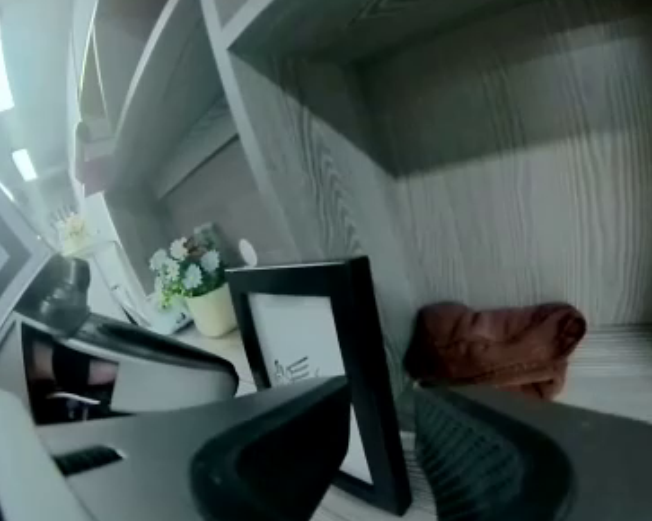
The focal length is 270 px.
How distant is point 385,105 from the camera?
0.676 feet

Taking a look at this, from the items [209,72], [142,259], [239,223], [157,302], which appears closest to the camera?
[209,72]

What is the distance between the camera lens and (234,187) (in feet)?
1.339

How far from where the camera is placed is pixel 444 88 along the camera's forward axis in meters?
0.169

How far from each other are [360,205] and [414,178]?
66 millimetres

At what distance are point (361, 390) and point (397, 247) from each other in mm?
132

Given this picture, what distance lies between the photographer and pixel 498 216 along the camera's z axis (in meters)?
0.186

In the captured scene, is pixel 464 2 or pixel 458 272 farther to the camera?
pixel 458 272

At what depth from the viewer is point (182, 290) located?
444 millimetres

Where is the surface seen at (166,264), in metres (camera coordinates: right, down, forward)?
(-0.258, 0.009, 0.420)

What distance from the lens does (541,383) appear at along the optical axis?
14.1cm

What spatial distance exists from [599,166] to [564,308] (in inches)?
4.28

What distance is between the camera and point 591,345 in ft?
0.492

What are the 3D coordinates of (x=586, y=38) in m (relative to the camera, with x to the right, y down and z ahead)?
(0.161, -0.145, 0.089)

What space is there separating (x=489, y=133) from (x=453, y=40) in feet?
0.253

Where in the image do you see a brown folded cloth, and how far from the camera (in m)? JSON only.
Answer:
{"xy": [498, 338], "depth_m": 0.184}

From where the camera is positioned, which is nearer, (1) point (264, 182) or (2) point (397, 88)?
(1) point (264, 182)

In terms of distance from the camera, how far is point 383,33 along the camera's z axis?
0.470ft
